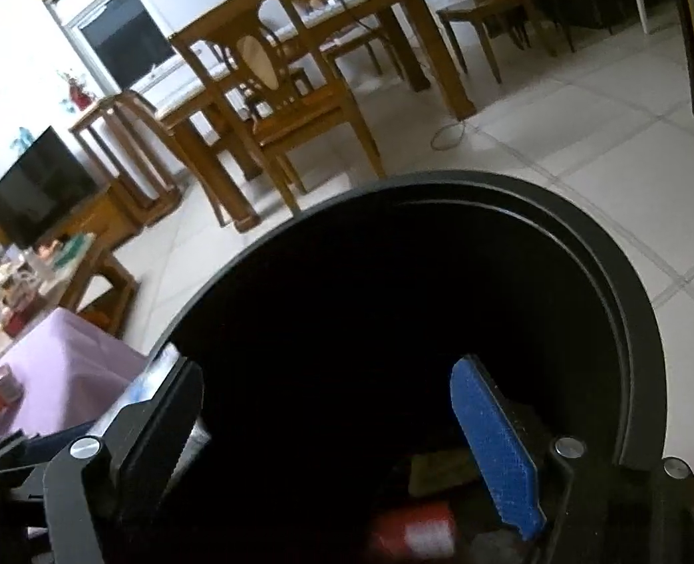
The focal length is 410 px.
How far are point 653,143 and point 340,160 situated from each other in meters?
1.660

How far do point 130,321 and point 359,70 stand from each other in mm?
2782

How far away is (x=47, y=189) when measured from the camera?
298.0 centimetres

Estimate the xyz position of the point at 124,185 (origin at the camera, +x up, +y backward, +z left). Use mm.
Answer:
(845, -3194, 1960)

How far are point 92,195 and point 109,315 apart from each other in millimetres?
1665

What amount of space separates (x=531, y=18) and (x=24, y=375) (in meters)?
2.921

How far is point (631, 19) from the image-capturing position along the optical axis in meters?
2.074

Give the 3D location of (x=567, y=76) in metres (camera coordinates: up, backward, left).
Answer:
(1.135, -1.876, -1.262)

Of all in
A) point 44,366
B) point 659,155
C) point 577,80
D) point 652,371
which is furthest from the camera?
point 577,80

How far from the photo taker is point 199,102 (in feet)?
5.853

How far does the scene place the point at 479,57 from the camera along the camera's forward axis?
2.586m

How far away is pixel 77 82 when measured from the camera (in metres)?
2.610

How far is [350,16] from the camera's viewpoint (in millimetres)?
1600

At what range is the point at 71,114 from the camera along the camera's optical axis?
298.3cm

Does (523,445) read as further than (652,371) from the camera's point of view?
No

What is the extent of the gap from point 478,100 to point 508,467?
2.390m

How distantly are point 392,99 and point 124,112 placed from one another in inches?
91.04

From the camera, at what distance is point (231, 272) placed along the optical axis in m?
0.299

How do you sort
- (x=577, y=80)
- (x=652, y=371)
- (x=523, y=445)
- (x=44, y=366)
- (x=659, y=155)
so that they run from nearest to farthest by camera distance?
(x=523, y=445) → (x=652, y=371) → (x=44, y=366) → (x=659, y=155) → (x=577, y=80)

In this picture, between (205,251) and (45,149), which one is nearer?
(205,251)

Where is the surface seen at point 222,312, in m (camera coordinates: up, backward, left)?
(-0.023, -0.295, 0.091)

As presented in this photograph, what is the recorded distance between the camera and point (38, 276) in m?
1.864

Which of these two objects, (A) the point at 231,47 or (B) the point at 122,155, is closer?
(A) the point at 231,47
